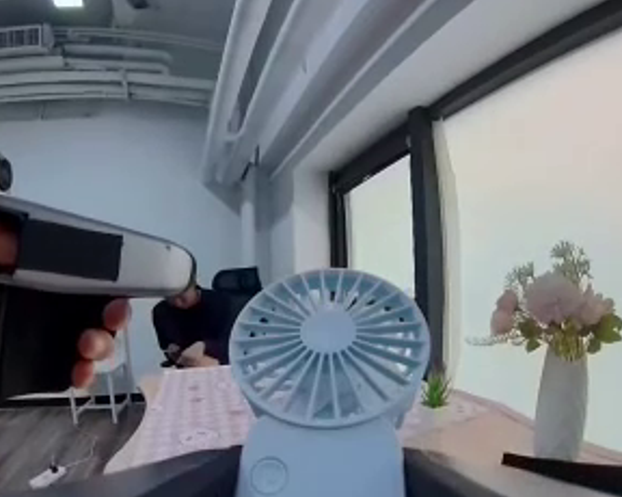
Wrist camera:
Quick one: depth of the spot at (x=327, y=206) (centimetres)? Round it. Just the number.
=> 225
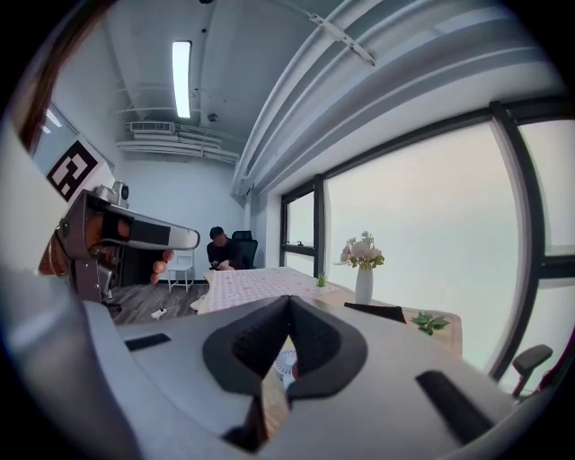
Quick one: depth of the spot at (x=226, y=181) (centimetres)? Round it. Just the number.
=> 285
